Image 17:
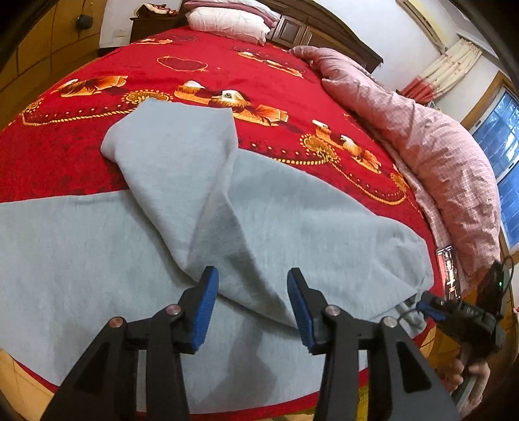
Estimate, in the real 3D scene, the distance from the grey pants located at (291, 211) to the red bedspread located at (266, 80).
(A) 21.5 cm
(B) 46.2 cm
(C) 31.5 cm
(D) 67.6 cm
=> (B)
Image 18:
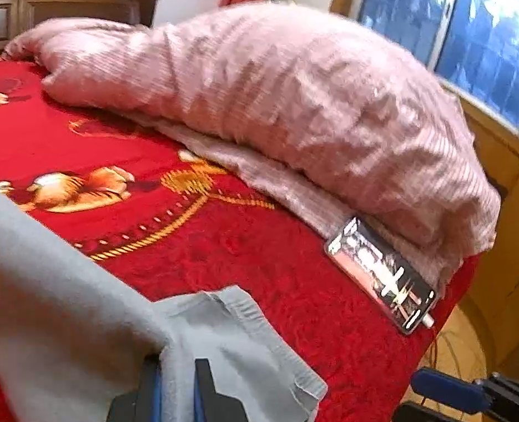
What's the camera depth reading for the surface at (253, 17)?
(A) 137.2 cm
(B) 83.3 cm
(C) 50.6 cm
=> (C)
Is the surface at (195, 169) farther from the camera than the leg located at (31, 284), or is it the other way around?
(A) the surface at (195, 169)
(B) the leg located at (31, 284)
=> (A)
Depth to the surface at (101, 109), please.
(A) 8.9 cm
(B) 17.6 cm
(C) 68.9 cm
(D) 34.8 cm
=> (C)
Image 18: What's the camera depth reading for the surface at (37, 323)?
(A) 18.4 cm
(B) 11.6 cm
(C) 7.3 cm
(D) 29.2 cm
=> (B)
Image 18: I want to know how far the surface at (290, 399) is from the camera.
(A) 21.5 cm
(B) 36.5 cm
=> (A)
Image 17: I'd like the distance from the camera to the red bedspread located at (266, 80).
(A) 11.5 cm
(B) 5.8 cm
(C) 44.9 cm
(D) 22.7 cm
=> (C)
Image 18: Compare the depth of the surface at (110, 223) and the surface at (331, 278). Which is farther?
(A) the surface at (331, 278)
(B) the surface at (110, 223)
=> (A)
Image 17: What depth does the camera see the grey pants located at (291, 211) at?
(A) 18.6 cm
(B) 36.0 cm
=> (A)
